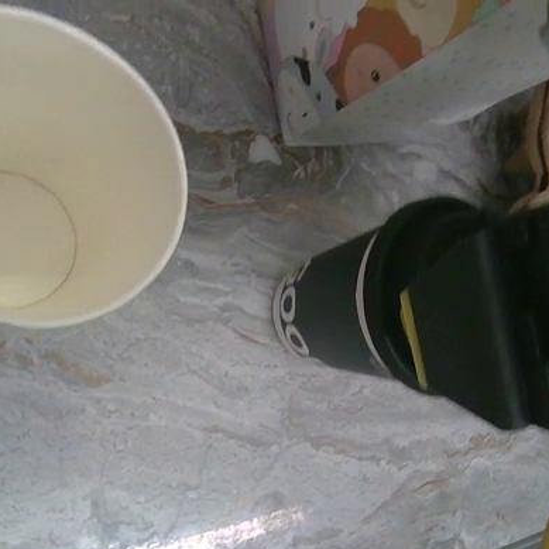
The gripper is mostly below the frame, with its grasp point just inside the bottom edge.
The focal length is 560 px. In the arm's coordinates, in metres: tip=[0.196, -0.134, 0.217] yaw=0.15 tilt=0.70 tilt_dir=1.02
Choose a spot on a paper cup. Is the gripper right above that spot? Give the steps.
Paper cup: pixel (14, 165)
Going straight down, the gripper lands at: (62, 437)
Offset right in the image ~ -0.028 m
Offset up in the image ~ 0.121 m
Image right, in the arm's axes = (cos(yaw), sin(yaw)) = (cos(0.15), sin(0.15)) = (0.989, 0.149)
Image up, in the arm's axes = (-sin(yaw), cos(yaw)) = (-0.149, 0.989)
Move = offset right * image right + offset up * image up = -0.028 * (0.989, 0.149) + 0.121 * (-0.149, 0.989) = (-0.046, 0.115) m
New position = tip + move = (0.196, -0.134) + (-0.046, 0.115) = (0.150, -0.019) m
Length of the move = sqrt((-0.046)**2 + 0.115**2) = 0.124 m
Lined up (within 0.02 m)? 0.124 >= 0.02, so no
